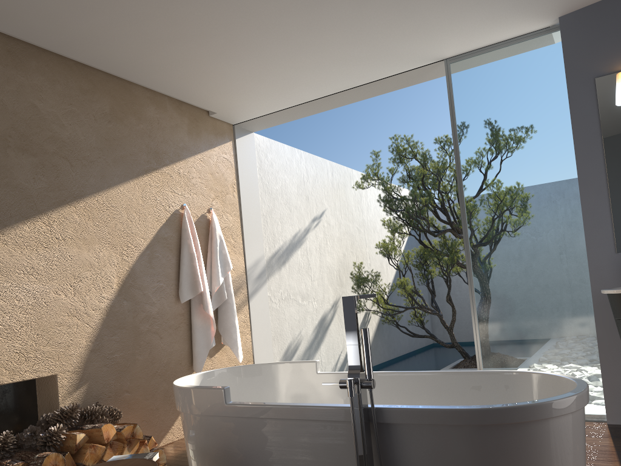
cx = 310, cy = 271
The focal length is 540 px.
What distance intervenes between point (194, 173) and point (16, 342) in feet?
7.48

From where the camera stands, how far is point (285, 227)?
20.9ft

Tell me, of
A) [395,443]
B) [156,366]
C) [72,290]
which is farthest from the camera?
[156,366]

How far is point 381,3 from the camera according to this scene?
11.7ft

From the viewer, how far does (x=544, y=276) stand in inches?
164

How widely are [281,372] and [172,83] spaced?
8.79 ft

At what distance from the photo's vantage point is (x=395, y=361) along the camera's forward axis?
28.5 ft

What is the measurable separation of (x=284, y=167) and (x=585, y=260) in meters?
3.62

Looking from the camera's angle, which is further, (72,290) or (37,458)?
(72,290)

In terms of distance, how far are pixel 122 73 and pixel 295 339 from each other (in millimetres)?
3397

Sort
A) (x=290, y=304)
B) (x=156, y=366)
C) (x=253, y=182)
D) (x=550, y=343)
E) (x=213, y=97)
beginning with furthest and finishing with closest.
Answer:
1. (x=290, y=304)
2. (x=253, y=182)
3. (x=213, y=97)
4. (x=156, y=366)
5. (x=550, y=343)

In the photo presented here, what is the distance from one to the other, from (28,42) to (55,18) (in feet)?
1.66

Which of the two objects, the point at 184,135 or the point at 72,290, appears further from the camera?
the point at 184,135

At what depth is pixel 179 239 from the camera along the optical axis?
4816 mm

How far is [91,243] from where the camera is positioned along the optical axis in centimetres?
401

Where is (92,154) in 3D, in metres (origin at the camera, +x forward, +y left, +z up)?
(4.10, 1.67, 0.90)

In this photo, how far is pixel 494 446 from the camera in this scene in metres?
1.96

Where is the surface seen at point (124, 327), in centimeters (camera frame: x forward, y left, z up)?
(419, 145, -44)

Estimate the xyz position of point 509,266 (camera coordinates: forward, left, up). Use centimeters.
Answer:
(429, -159, 5)

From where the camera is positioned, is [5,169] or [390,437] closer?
[390,437]

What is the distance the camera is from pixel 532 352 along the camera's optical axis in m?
4.20

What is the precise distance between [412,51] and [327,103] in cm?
119

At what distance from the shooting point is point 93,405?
382 centimetres
